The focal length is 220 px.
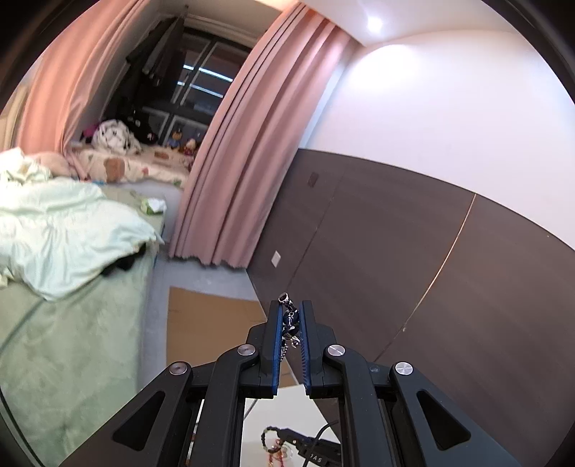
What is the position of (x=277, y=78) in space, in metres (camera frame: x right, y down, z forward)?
(-0.081, -1.261, 1.262)

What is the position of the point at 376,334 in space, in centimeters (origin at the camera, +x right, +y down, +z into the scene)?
(34.8, 33.7, 79.0)

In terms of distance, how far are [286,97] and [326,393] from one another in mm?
1741

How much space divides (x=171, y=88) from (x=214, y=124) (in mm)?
1307

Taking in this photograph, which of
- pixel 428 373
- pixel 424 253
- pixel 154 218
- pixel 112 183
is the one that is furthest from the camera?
pixel 112 183

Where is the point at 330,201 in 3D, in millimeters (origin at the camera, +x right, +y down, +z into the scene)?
(237, -279, 1231)

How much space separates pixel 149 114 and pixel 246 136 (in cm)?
147.4

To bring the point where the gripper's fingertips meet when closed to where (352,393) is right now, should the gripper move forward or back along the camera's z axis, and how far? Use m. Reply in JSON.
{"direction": "back", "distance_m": 0.078}

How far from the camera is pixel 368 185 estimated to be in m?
1.009

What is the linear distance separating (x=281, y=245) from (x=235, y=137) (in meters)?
0.856

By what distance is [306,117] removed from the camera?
152.3 cm

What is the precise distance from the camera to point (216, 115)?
1.256 metres

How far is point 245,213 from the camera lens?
1.708 m

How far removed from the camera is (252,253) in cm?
188.4

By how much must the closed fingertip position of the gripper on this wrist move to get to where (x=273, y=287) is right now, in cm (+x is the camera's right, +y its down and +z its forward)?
(-11.0, 23.0, 140.4)

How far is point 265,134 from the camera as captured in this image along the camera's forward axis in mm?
1439

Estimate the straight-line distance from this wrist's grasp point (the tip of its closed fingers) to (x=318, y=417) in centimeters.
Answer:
53.7

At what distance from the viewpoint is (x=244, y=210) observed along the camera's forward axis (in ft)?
5.551

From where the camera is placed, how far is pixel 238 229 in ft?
5.721

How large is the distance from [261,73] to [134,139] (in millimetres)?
1341

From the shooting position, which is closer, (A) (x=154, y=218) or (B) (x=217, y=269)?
(A) (x=154, y=218)

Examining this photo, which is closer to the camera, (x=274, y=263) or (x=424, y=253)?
(x=424, y=253)

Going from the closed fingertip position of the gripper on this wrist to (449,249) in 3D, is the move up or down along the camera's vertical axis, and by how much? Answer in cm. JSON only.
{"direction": "up", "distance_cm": 3.7}

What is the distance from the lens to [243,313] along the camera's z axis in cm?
146.4

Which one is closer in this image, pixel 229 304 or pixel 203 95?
pixel 229 304

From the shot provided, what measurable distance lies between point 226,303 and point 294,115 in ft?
4.842

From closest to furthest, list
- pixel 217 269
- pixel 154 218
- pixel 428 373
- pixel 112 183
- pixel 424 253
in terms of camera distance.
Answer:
pixel 428 373, pixel 424 253, pixel 154 218, pixel 112 183, pixel 217 269
